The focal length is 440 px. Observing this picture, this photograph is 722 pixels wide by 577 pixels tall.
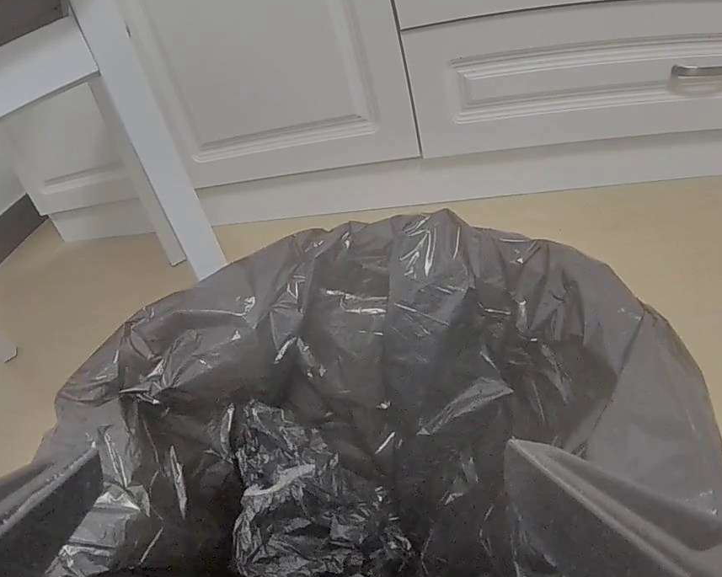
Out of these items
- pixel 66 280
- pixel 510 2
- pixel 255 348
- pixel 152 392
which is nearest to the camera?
pixel 152 392

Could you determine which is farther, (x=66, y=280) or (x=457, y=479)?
(x=66, y=280)

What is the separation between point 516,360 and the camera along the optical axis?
0.18 meters

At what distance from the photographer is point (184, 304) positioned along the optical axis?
192 millimetres

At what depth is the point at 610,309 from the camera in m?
0.15

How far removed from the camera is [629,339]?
140mm

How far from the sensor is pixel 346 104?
561mm

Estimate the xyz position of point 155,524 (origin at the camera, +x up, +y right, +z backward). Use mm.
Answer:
(-94, -76, -149)

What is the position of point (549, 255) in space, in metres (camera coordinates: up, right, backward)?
(0.012, 0.078, -0.175)

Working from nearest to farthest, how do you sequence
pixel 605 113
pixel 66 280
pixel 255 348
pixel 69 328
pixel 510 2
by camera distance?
pixel 255 348, pixel 510 2, pixel 605 113, pixel 69 328, pixel 66 280

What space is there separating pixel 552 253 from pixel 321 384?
12.3 cm

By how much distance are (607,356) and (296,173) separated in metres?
0.57

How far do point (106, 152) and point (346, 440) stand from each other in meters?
0.69

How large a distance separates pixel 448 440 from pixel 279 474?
0.08 m

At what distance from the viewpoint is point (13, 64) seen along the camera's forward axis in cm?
17.6

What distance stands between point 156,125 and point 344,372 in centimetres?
19.0

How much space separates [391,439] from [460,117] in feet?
1.52

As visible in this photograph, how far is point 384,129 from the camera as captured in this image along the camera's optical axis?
0.58 m

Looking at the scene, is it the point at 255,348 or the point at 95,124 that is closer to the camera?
the point at 255,348

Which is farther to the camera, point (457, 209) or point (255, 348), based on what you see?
point (457, 209)

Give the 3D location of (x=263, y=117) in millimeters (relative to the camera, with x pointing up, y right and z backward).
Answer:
(245, -137, -587)

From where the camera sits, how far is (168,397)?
0.18 meters

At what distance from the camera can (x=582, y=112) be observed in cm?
52.3
